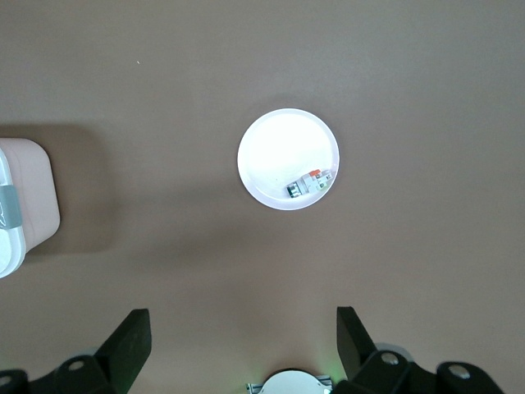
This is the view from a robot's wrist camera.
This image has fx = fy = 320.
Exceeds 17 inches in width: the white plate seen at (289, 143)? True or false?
false
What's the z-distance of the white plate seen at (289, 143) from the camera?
58.5 centimeters
